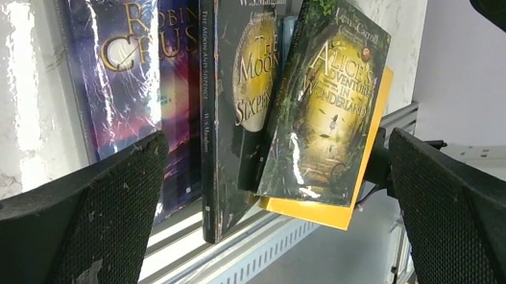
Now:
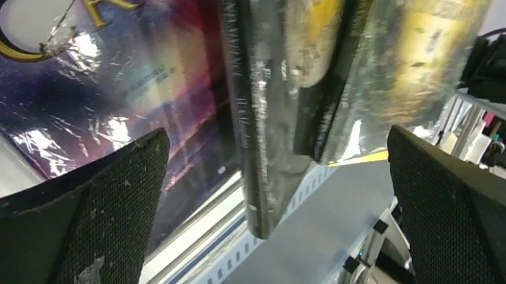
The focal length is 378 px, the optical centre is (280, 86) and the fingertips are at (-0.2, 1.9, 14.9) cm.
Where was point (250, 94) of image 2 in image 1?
[211, 111]
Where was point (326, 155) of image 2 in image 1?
[261, 187]
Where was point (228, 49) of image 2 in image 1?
[202, 84]
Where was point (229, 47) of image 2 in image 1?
[203, 82]
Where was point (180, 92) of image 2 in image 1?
[172, 116]
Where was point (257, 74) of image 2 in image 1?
[216, 100]
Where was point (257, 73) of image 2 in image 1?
[216, 99]
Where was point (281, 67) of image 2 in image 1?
[230, 104]
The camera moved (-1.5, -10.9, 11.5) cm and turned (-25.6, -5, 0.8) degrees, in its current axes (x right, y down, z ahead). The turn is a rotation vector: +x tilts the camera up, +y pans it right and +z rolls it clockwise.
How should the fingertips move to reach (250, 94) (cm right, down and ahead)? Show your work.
Match in image 1: (211, 111)
Lens distortion: small
Without the rotation = (211, 111) rotated by (25.6, 5, -0.8) degrees = (241, -64)
Disparity in y = -64 - 94 = -158 px
Pixels from centre = -64 - 86 = -150 px
Depth = (focal length * move down - pixels from centre * move ahead) / disparity = (378 * (-10.9) - (-150) * 11.5) / (-158) = (-4120.2 - (-1725)) / (-158) = -2395.2 / (-158) = 15.2 cm
Right of the camera = (x - centre x) * depth / focal length = (250 - 280) * 15.2 / 378 = -1.2 cm
Down from the camera = (y - centre y) * depth / focal length = (94 - 86) * 15.2 / 378 = 0.3 cm
Offset = (right, down, depth) - fingertips = (-1.2, 0.3, 15.2) - (-0.2, 1.9, 14.9) = (-1.0, -1.6, 0.3) cm
Is that point where the fingertips would close? maybe
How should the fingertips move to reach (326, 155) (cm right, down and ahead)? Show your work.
Match in image 1: (261, 187)
Lens distortion: small
Without the rotation = (261, 187) rotated by (25.6, 5, -0.8) degrees = (295, 15)
Disparity in y = 15 - 155 = -140 px
Pixels from centre = 15 - 86 = -71 px
Depth = (focal length * move down - pixels from centre * move ahead) / disparity = (378 * (-10.9) - (-71) * 11.5) / (-140) = (-4120.2 - (-816.5)) / (-140) = -3303.7 / (-140) = 23.6 cm
Right of the camera = (x - centre x) * depth / focal length = (326 - 280) * 23.6 / 378 = 2.9 cm
Down from the camera = (y - centre y) * depth / focal length = (155 - 86) * 23.6 / 378 = 4.3 cm
Offset = (right, down, depth) - fingertips = (2.9, 4.3, 23.6) - (-0.2, 1.9, 14.9) = (3.1, 2.4, 8.7) cm
Is that point where the fingertips would close? no
